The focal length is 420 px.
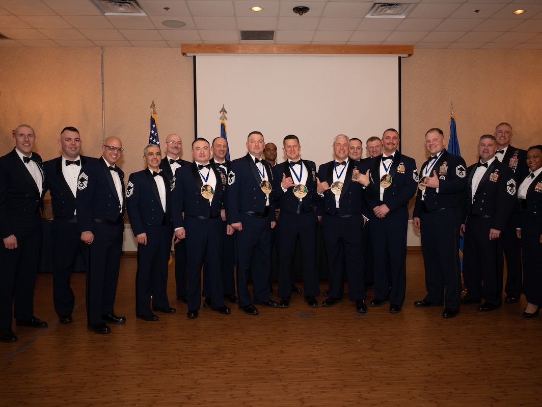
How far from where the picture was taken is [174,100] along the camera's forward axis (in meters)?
8.08

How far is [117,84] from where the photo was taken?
8.02 metres

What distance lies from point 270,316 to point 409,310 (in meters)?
1.48

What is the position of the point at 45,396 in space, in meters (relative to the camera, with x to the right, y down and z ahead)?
(-1.45, 1.24, 2.70)

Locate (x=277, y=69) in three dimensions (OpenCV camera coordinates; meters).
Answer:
(0.14, -2.60, 8.07)

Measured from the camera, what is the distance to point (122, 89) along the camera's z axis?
803cm

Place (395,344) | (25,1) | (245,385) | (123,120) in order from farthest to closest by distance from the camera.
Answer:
(123,120) > (25,1) > (395,344) > (245,385)

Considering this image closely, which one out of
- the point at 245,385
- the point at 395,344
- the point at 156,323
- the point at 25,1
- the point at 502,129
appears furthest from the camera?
the point at 25,1

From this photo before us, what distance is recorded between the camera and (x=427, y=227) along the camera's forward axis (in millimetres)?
4335

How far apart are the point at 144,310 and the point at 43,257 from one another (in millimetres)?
3280

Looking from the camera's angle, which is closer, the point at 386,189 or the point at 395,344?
the point at 395,344

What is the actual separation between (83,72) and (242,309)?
6.09 metres

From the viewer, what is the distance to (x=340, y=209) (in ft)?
14.1

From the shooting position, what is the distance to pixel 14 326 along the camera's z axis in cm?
410

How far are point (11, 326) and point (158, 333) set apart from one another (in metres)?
1.43

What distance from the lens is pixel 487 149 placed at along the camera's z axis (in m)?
4.27

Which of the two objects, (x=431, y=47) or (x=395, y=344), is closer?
(x=395, y=344)

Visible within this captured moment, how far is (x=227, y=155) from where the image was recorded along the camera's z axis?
707cm

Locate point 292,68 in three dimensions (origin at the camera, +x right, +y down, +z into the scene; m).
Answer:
(0.42, -2.61, 8.06)

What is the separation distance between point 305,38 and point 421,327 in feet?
18.5

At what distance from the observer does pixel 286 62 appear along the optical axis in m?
8.06

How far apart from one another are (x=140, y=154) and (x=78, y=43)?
230cm
